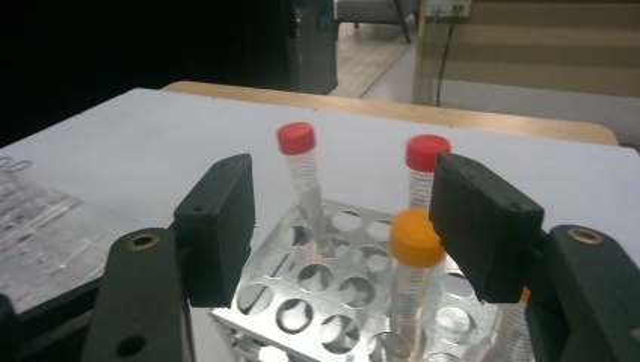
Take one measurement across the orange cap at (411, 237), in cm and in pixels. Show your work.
Physical size ≈ 2.2 cm
Opposite edges: (401, 212), (424, 268)
Size in the image = √((424 − 401)² + (268 − 212)²) = 61 px
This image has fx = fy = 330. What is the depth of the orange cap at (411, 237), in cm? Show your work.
Depth = focal length × physical size ÷ size in the image = 330 × 2.2 ÷ 61 = 11.9 cm
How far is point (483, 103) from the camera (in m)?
1.99
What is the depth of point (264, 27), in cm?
147.0
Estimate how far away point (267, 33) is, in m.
1.49
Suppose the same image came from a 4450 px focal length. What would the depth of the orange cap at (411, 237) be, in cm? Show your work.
Depth = focal length × physical size ÷ size in the image = 4450 × 2.2 ÷ 61 = 160.5 cm
